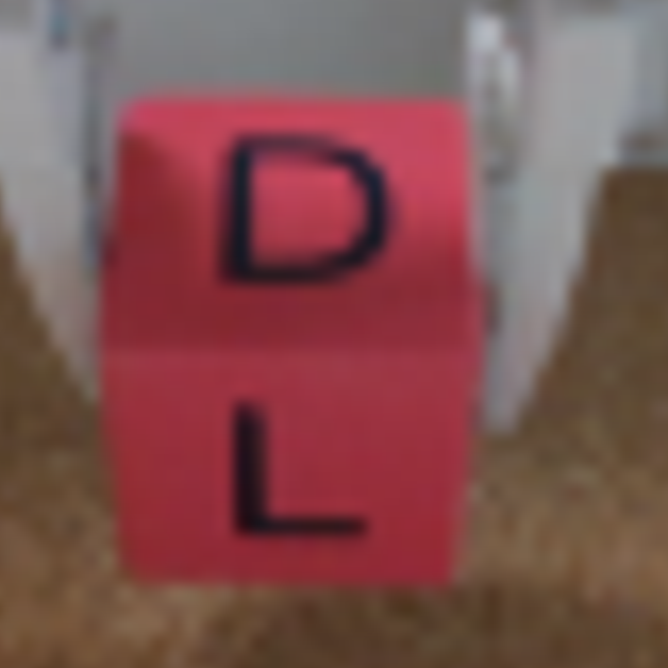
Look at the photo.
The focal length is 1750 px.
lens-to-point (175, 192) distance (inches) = 6.6
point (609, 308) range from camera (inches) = 12.7
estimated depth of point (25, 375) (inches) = 10.8
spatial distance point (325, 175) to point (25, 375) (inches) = 4.6
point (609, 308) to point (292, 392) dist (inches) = 6.7
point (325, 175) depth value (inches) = 6.6
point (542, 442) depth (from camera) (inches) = 10.3
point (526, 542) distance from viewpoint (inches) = 9.1
